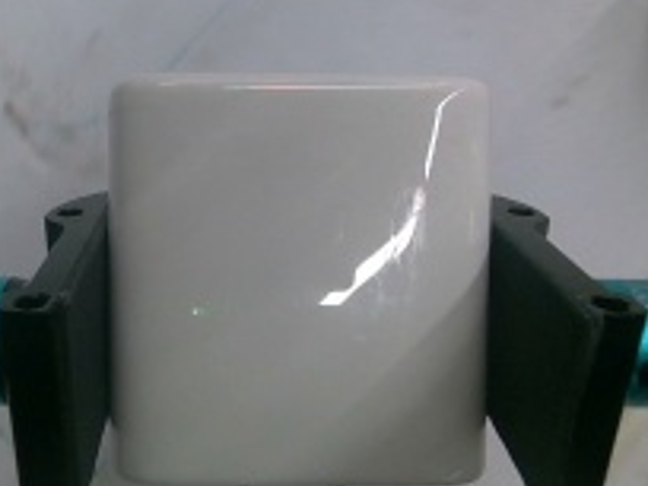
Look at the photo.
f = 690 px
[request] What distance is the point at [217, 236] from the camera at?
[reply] 8.6 centimeters
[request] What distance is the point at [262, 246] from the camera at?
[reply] 8.7 centimeters
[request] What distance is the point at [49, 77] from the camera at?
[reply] 15.9 centimeters
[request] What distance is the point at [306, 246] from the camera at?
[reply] 8.8 centimeters
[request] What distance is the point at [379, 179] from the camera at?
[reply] 8.9 centimeters
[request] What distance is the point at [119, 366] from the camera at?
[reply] 8.7 centimeters
